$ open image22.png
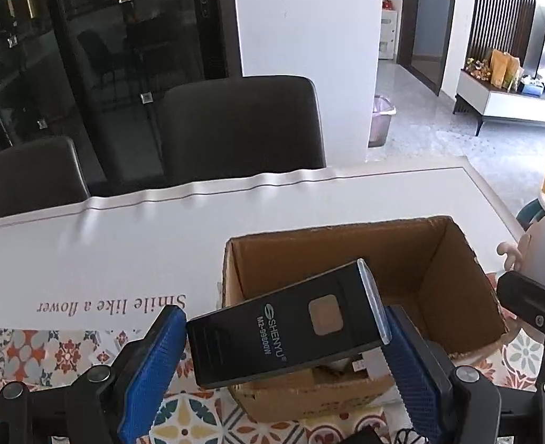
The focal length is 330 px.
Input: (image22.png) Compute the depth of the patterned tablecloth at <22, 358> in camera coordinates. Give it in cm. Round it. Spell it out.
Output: Thirty-six centimetres
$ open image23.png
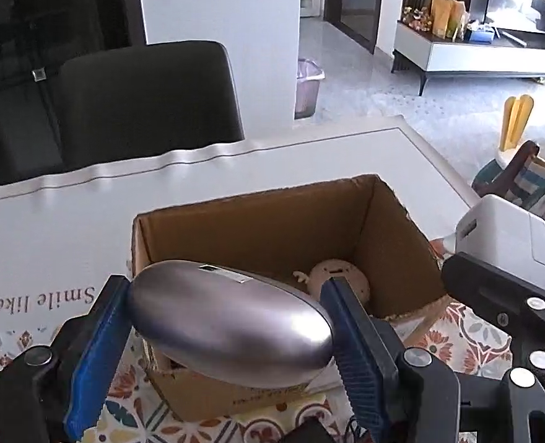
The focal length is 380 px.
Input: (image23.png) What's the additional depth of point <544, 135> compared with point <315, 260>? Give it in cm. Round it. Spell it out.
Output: One hundred sixty-three centimetres
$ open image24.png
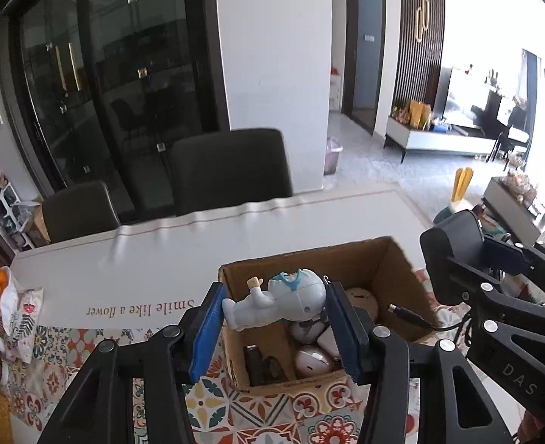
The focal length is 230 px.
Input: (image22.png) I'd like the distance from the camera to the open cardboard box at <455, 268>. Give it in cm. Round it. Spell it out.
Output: Thirty centimetres
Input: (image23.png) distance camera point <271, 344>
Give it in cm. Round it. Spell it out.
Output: Nine centimetres
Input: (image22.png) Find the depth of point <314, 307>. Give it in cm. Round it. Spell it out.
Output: Nine centimetres
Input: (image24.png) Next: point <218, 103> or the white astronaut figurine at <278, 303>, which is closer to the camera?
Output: The white astronaut figurine at <278, 303>
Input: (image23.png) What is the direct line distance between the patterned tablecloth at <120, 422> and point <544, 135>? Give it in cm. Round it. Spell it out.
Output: Two hundred seventy-seven centimetres
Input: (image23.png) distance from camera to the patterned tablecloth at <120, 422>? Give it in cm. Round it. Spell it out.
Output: Thirty-two centimetres
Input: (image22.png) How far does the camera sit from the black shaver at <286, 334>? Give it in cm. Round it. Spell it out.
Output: Nine centimetres
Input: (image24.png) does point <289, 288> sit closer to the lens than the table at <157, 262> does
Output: Yes
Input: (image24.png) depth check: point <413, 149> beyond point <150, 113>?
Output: Yes
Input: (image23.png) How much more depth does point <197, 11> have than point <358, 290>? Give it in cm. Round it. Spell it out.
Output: Eighty centimetres
